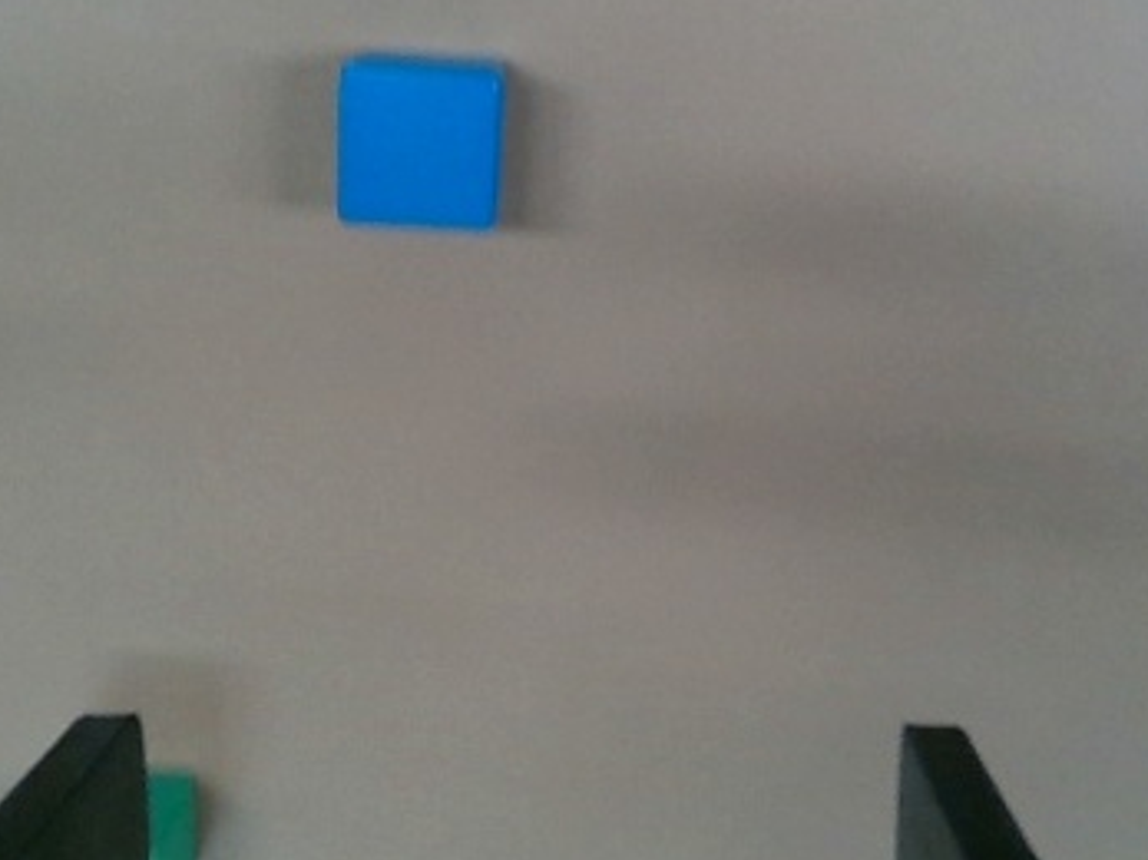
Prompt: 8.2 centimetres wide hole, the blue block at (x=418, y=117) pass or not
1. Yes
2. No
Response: 1.

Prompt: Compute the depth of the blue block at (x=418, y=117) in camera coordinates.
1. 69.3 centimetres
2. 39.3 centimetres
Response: 2.

